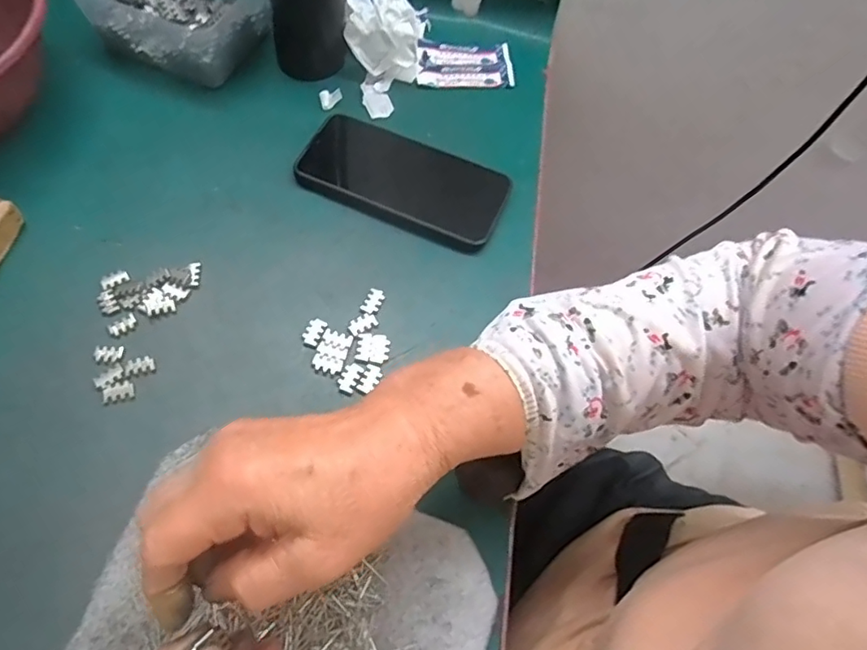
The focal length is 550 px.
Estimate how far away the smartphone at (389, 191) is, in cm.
43.8
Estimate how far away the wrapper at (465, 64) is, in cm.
51.0
